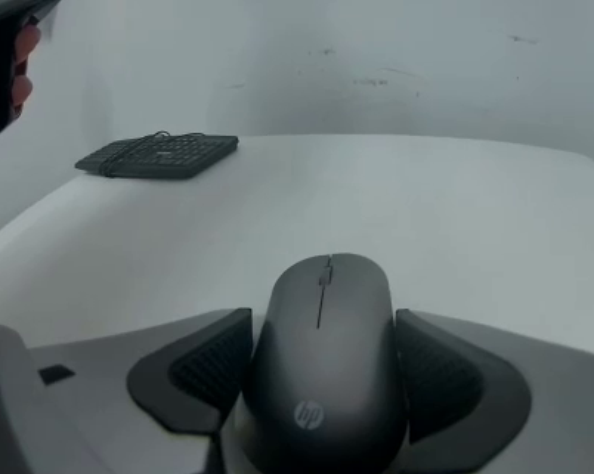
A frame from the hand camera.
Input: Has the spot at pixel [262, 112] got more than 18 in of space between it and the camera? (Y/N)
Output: Y
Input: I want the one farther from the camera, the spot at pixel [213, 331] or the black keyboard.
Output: black keyboard
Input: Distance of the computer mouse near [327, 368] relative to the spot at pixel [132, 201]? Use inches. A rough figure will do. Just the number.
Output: 13
